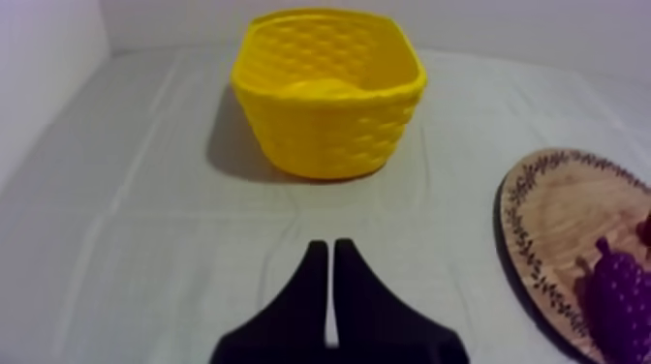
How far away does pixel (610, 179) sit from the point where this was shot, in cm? 40.6
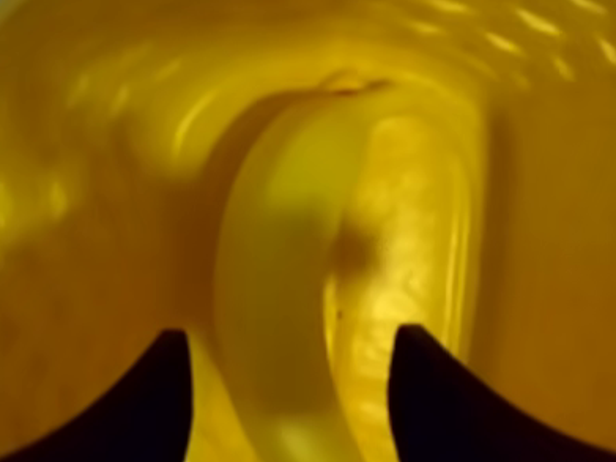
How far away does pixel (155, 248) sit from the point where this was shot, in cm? 20.9
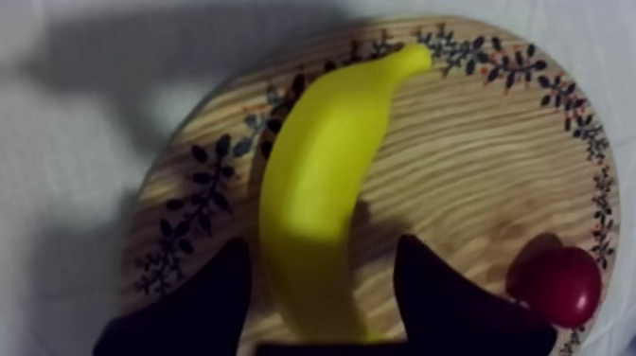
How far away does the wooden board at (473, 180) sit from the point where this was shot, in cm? 17.9
